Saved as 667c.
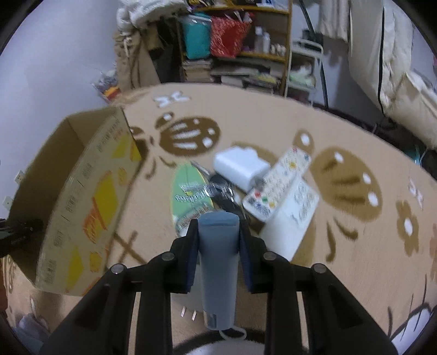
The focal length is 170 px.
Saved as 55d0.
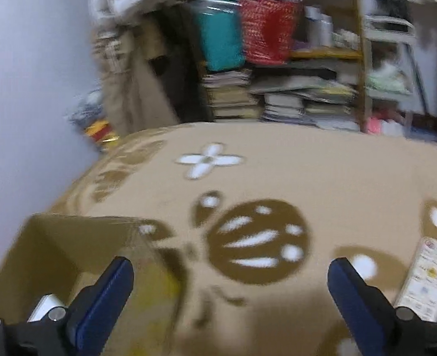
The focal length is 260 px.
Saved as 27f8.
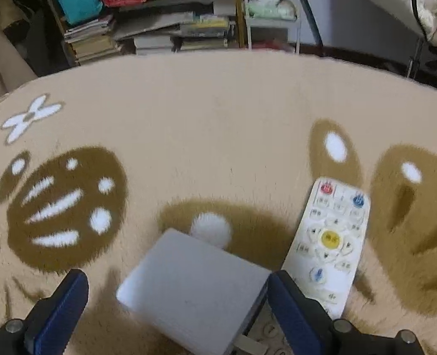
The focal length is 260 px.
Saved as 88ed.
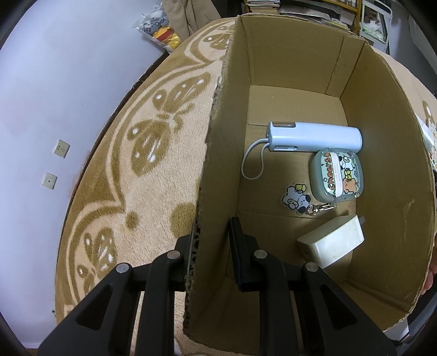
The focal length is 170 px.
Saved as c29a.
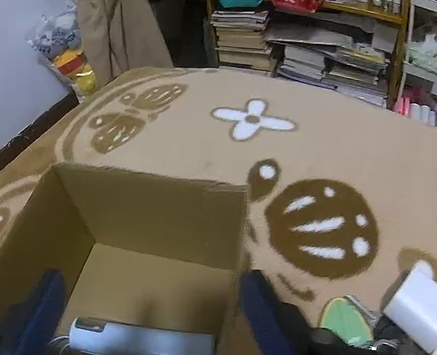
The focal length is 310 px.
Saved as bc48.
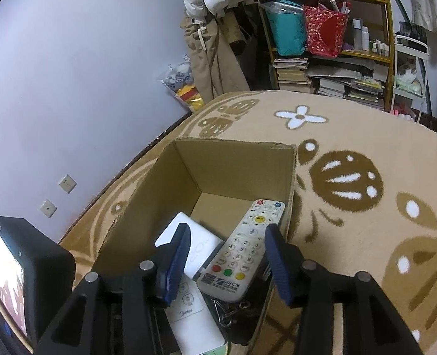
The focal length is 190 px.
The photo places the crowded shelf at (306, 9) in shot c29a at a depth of 32.3 inches.
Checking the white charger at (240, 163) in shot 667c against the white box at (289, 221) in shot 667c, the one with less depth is the white box.
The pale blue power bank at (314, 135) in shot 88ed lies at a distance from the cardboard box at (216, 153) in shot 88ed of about 4.7 inches.
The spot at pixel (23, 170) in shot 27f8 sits 7.7 inches from the camera.
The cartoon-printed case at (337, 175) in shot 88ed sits 4.9 inches from the camera.
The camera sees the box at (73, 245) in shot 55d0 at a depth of 9.1 inches.
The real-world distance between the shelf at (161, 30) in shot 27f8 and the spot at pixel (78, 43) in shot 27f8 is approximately 12.6 inches.
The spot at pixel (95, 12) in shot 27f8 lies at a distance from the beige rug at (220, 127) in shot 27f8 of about 33.8 inches.
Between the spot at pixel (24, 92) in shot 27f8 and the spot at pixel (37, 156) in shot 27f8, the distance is 8.8 inches.
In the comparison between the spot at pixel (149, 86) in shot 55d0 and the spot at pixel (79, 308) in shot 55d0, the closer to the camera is the spot at pixel (79, 308) in shot 55d0.
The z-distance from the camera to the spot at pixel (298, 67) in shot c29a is 41.5 inches.
